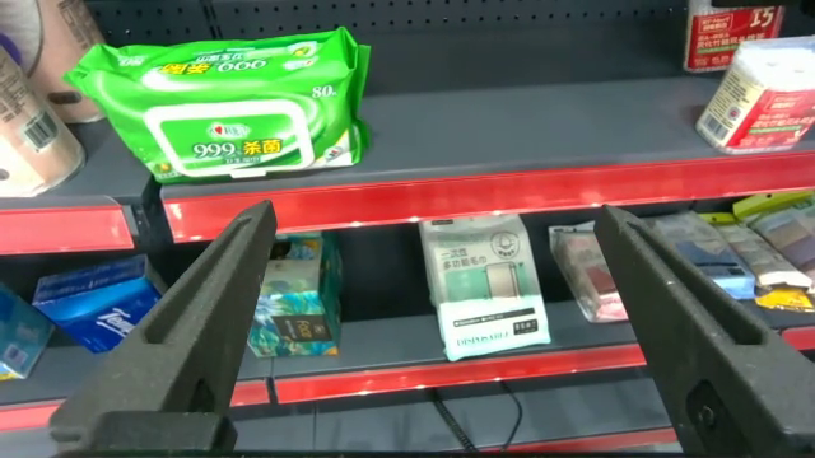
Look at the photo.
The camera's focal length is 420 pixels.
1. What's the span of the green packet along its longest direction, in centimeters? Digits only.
18.9
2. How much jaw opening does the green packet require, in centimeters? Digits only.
10.9
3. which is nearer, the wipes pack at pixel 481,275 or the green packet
green packet
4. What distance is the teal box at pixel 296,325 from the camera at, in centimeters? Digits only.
62.1
